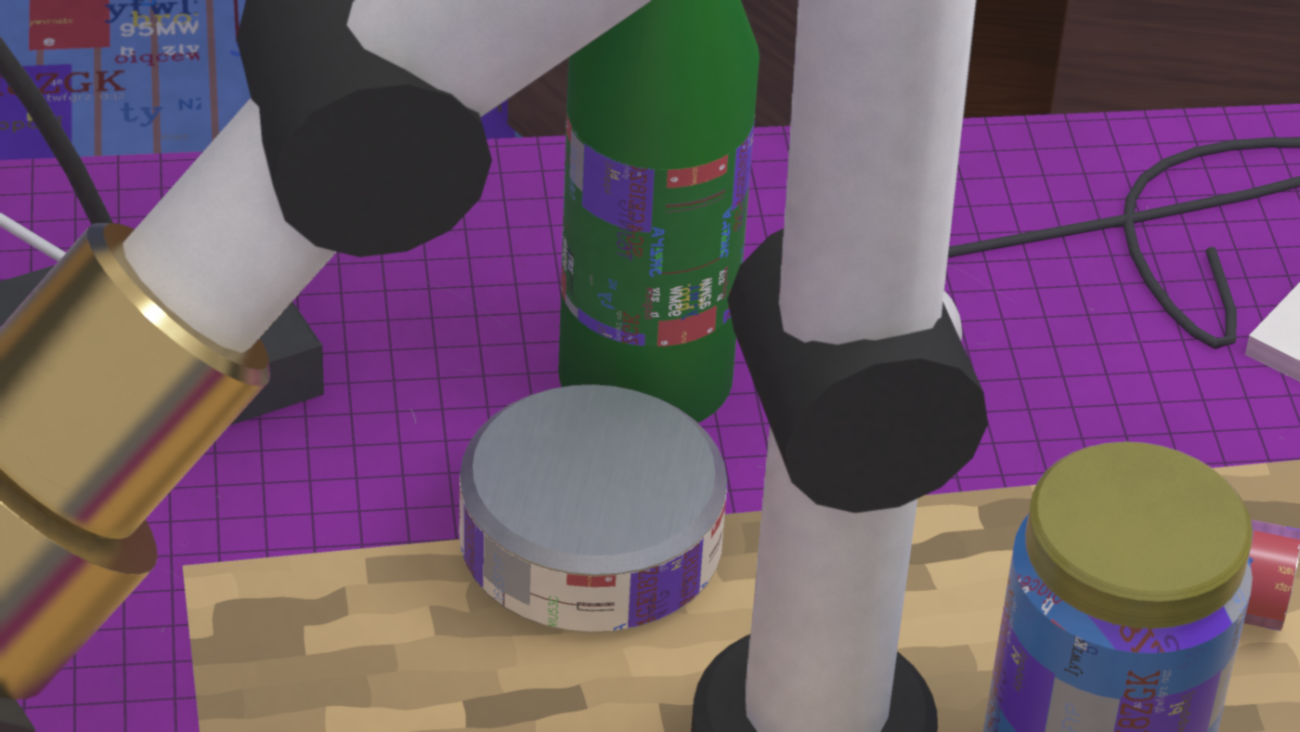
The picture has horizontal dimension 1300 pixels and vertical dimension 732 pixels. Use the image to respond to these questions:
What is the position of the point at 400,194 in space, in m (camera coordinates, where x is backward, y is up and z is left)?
(-0.870, 0.043, 0.063)

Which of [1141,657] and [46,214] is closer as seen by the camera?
[1141,657]

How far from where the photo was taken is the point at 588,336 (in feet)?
3.722

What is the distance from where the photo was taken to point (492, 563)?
1078 millimetres

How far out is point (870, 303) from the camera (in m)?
0.883

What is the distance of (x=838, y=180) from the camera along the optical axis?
85.9cm

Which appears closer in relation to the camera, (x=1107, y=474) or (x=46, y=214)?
(x=1107, y=474)

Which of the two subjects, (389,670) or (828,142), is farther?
(389,670)

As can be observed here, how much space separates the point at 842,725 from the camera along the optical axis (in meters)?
0.997

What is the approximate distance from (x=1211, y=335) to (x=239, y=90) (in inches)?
61.21

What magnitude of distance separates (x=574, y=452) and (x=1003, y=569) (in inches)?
5.71

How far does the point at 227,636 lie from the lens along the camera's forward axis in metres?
1.078

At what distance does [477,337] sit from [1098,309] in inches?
8.60

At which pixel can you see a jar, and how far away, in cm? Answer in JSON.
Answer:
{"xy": [1123, 596], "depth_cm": 94.2}

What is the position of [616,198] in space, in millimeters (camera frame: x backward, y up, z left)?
(-1087, 53, 11)

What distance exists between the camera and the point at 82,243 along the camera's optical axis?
88.5cm

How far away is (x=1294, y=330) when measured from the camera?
1192 millimetres

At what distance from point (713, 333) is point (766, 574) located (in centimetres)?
17.8
